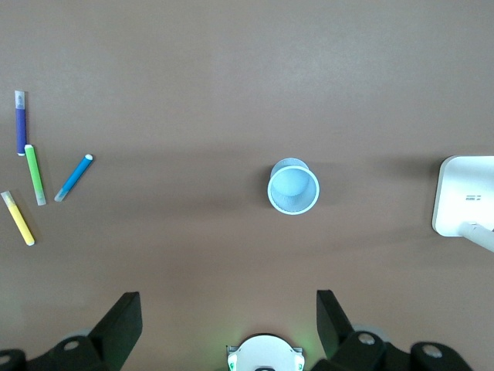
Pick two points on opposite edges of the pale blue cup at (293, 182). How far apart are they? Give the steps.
Actual span ≈ 11.0 cm
Edges: (293, 158), (293, 214)
Span in the image = 214 − 158 = 56 px
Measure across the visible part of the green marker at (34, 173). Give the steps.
Actual span ≈ 13.3 cm
Edges: (28, 145), (42, 205)
Span in the image = √((42 − 28)² + (205 − 145)²) = 62 px
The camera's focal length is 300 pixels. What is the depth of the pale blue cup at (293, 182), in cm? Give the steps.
Distance from the camera = focal length × actual span / span in the image = 300 × 11.0 / 56 = 58.9 cm
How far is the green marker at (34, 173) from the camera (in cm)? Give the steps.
Distance from the camera = focal length × actual span / span in the image = 300 × 13.3 / 62 = 64.4 cm
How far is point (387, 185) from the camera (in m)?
0.62
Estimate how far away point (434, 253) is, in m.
0.65
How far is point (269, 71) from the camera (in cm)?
56.8
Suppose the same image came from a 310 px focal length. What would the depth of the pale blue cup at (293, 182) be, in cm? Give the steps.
Distance from the camera = focal length × actual span / span in the image = 310 × 11.0 / 56 = 60.9 cm
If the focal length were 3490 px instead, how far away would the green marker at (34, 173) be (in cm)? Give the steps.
Distance from the camera = focal length × actual span / span in the image = 3490 × 13.3 / 62 = 748.7 cm
